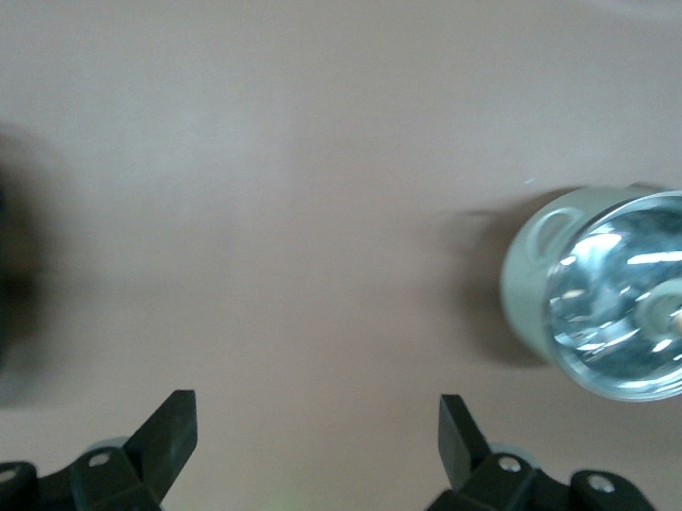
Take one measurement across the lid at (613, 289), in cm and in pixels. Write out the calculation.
Physical size ≈ 21.7 cm
Edges: (613, 209), (613, 397)
Apparent size = 397 - 209 = 188 px
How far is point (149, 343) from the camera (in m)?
0.60
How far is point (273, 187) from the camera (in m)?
0.56
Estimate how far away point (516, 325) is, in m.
0.55
